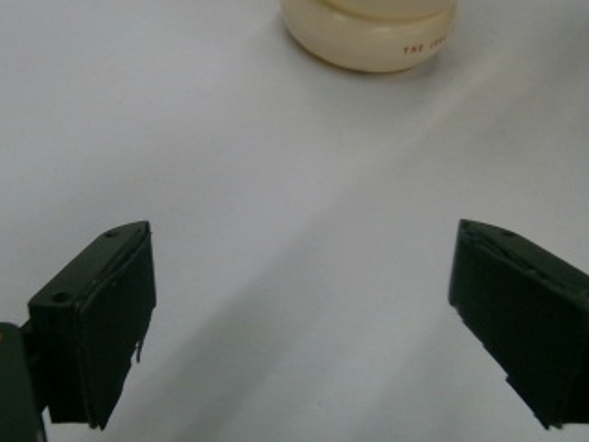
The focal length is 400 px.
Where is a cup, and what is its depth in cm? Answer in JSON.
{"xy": [370, 43], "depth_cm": 20.7}
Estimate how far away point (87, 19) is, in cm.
24.1
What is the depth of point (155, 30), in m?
0.240
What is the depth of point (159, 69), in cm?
22.1
